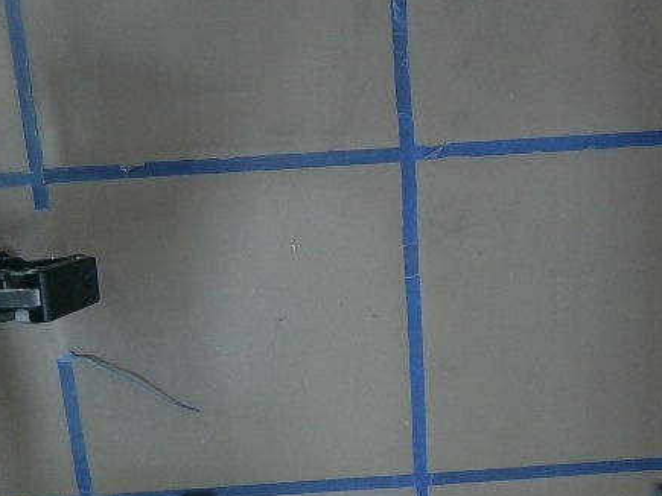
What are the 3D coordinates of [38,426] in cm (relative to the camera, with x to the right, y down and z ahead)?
(-20.8, 12.8, 52.1)

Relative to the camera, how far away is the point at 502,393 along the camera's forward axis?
0.503 m

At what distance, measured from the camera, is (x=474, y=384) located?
0.502m

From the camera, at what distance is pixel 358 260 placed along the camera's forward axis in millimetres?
487

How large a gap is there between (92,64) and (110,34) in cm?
2.3

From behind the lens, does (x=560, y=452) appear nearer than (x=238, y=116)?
No

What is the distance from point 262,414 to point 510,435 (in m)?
0.181

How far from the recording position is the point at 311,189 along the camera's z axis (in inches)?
18.79

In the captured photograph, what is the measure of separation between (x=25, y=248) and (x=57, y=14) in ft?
0.511

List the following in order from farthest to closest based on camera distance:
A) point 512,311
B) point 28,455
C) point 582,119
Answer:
point 28,455 → point 512,311 → point 582,119

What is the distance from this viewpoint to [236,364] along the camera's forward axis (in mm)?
506

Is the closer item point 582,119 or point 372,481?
point 582,119

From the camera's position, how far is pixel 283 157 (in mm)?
474

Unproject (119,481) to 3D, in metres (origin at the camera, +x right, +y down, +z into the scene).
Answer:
(-0.154, 0.171, 0.528)

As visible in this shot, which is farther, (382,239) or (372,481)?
(372,481)

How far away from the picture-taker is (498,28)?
1.478ft

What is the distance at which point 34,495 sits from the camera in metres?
0.533

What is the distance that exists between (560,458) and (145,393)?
0.305 m

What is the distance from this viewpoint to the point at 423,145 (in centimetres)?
46.8

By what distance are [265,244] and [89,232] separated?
0.119m

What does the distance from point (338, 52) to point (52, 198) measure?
0.701ft

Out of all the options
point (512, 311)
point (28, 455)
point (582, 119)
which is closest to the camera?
point (582, 119)

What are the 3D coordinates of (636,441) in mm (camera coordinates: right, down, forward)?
(225, 143, 507)
